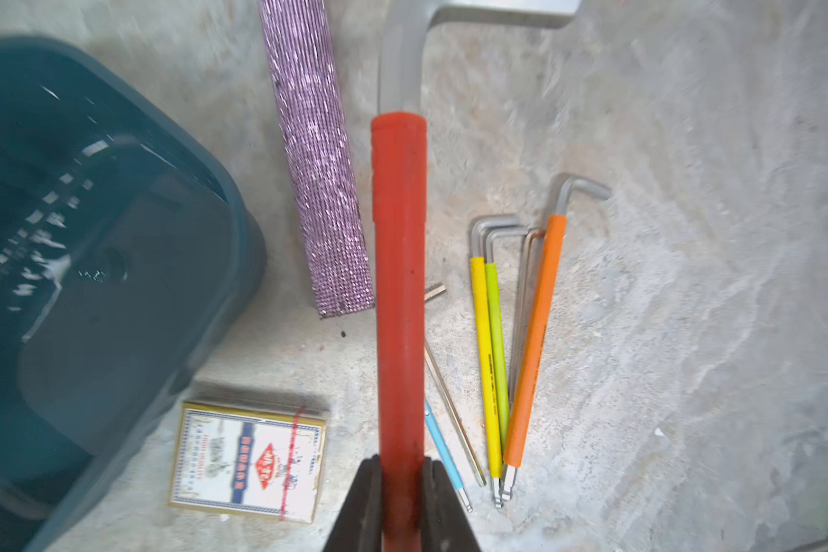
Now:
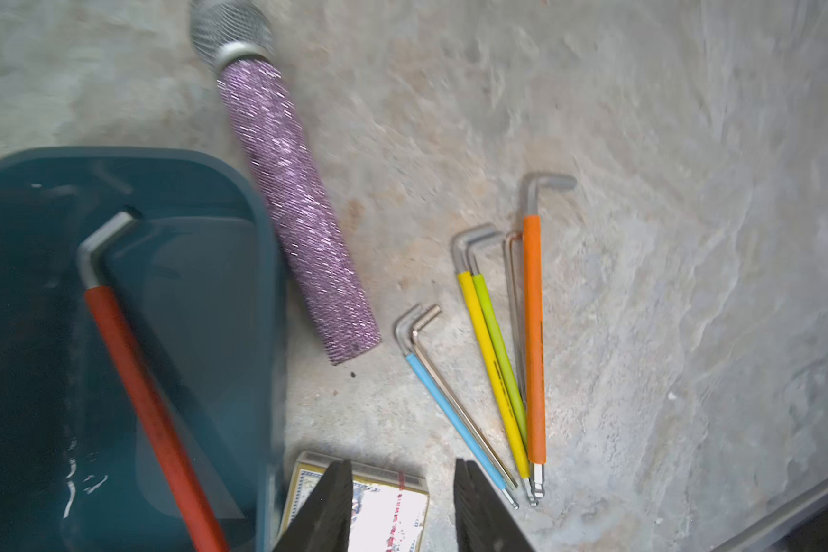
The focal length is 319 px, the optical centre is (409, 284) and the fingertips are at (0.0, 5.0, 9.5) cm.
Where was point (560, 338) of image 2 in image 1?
[560, 348]
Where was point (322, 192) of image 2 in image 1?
[340, 134]
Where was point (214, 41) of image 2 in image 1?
out of view
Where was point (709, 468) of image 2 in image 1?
[679, 512]
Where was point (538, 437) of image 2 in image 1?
[517, 440]
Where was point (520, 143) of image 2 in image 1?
[563, 140]
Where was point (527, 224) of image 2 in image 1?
[553, 223]
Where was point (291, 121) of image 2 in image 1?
[324, 50]
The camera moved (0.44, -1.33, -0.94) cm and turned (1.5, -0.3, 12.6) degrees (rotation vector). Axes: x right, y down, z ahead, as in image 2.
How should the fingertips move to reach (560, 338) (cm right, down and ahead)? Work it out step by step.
Same point in image 1: (560, 348)
Lens distortion: small
Corrected for the turn = (560, 348) rotated by (-1.5, 0.3, -12.6) degrees = (574, 322)
Parallax in y = 322 − 338 = -16 px
Pixels from centre = 322 − 284 = 38 px
Depth = (focal length × move down − pixels from centre × move ahead) ÷ parallax = (319 × (-1.33) − 38 × (-0.94)) ÷ (-16) = (-424.27 − (-35.72)) ÷ (-16) = -388.55 ÷ (-16) = 24.3 cm
Right of the camera ≈ 11.5 cm
Down from the camera ≈ 3.8 cm
From the fingertips = (right, down, depth) − fingertips = (11.5, 3.8, 24.3) − (0.0, 5.0, 9.5) = (11.5, -1.2, 14.8) cm
Between the fingers? no
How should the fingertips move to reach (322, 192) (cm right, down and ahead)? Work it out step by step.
Same point in image 1: (340, 134)
Lens distortion: small, but non-square pixels can throw off triangulation
Estimated depth ≈ 20.1 cm
Right of the camera ≈ -5.5 cm
Down from the camera ≈ -5.5 cm
From the fingertips = (right, down, depth) − fingertips = (-5.5, -5.5, 20.1) − (0.0, 5.0, 9.5) = (-5.5, -10.5, 10.6) cm
Between the fingers? no
